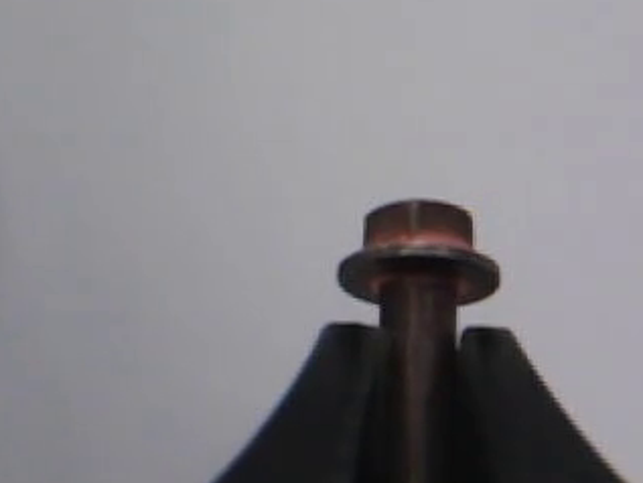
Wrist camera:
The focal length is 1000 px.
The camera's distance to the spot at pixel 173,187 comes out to one thousand sixty-eight millimetres.
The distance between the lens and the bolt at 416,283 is one hundred twenty-two millimetres.
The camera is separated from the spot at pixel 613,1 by seven hundred sixty-two millimetres.
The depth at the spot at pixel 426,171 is eight hundred seventy-one millimetres.
